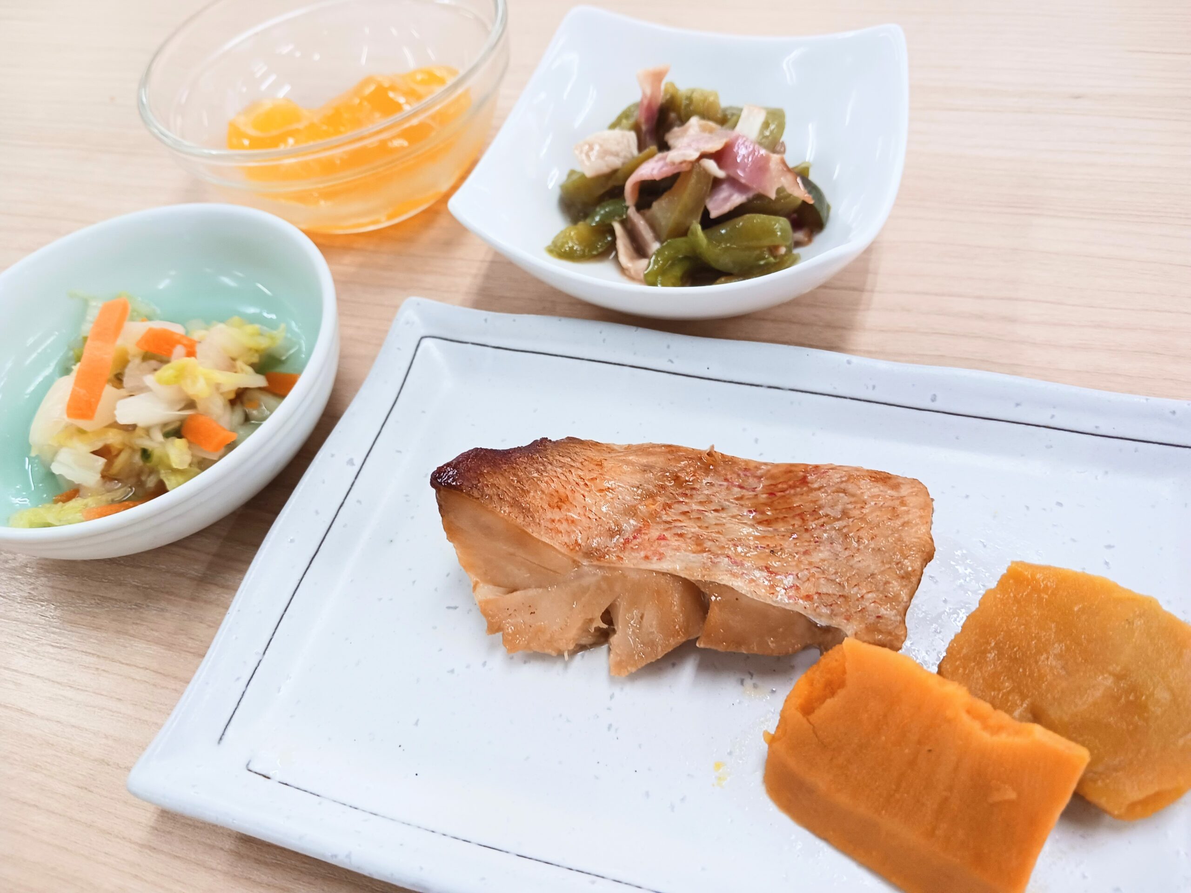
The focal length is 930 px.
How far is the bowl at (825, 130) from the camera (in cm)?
27.0
